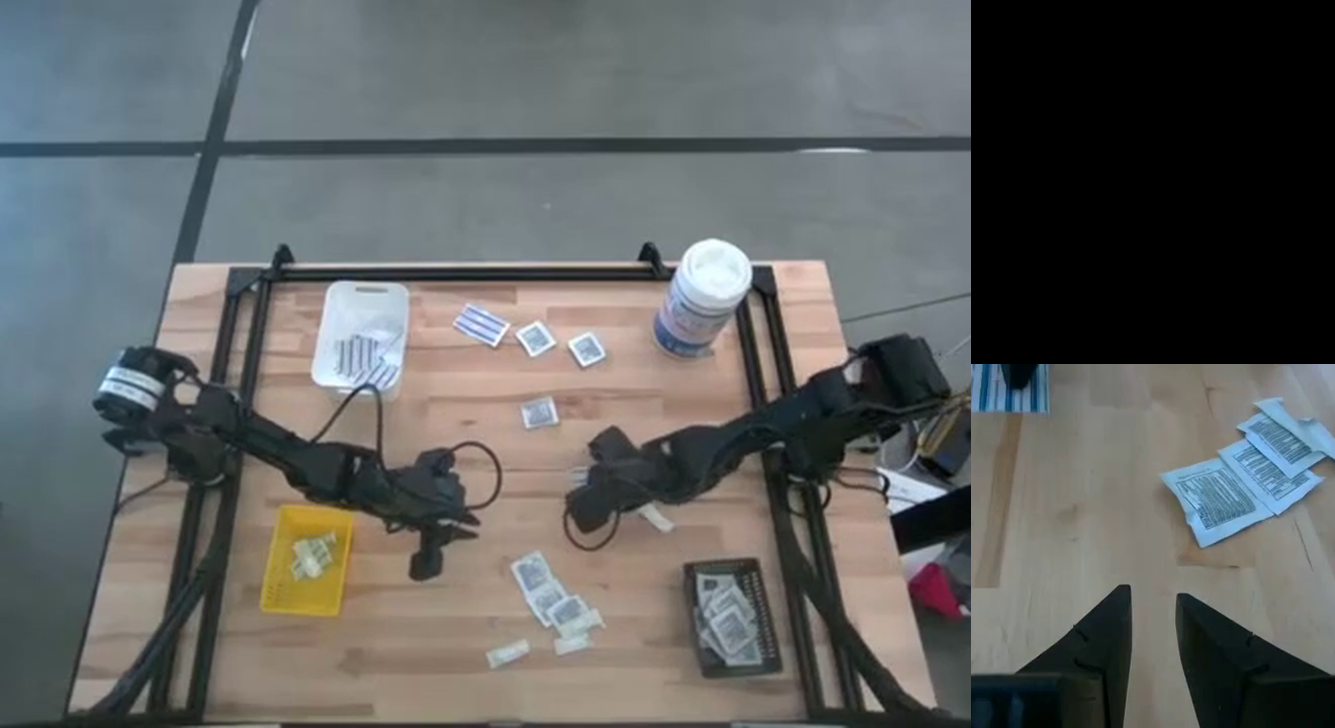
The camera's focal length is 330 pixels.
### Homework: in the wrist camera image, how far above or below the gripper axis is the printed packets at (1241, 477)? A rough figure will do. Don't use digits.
Up three centimetres.

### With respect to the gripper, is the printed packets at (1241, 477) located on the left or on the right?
Right.

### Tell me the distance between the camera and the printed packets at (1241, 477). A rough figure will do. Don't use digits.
Twenty centimetres.

